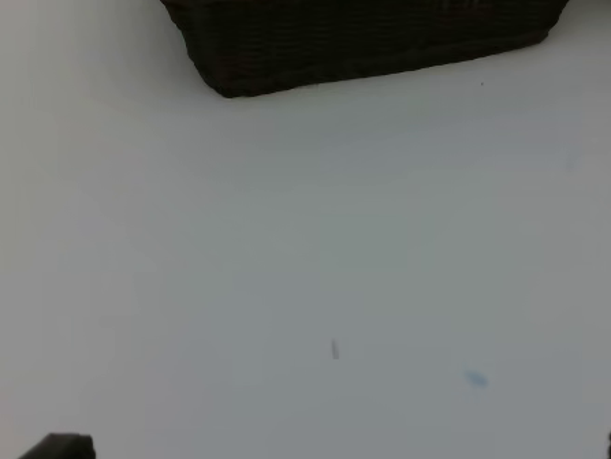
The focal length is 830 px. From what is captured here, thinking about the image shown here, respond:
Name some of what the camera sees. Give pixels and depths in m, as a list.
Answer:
- brown basket [361,18]: 0.446 m

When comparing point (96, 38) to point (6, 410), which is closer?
point (6, 410)

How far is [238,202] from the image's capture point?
426 millimetres

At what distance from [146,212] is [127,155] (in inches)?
1.81

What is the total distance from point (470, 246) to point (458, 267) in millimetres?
15

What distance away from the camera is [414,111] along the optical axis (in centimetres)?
46.7

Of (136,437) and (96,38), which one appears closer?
(136,437)

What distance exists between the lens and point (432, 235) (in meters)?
0.404

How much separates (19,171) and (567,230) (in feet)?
0.935

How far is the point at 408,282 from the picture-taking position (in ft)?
1.263

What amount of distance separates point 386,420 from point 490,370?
50mm

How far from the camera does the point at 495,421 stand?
0.332 meters

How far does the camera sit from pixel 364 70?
1.583 ft

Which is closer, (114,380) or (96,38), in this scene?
(114,380)

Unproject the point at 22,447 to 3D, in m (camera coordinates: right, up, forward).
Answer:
(-0.114, -0.088, 0.339)

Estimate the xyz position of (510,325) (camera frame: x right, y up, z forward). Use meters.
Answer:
(0.090, -0.043, 0.365)

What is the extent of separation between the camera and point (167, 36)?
525mm

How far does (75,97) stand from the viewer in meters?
0.488
